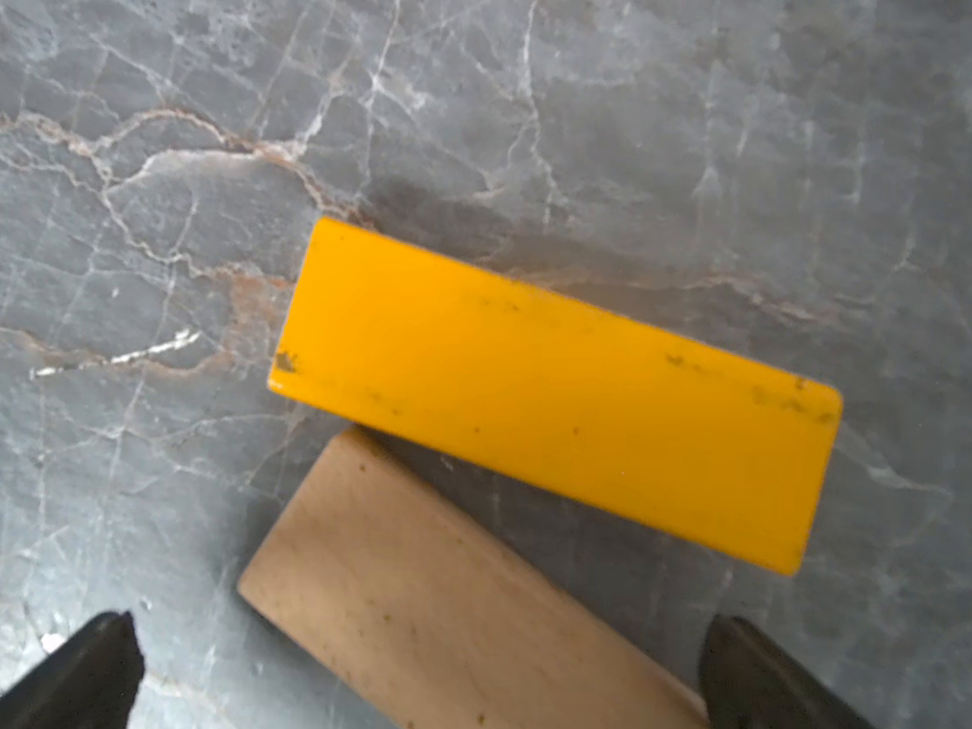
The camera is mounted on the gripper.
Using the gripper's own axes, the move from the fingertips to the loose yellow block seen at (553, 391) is 2 cm right, 3 cm up and 2 cm forward.
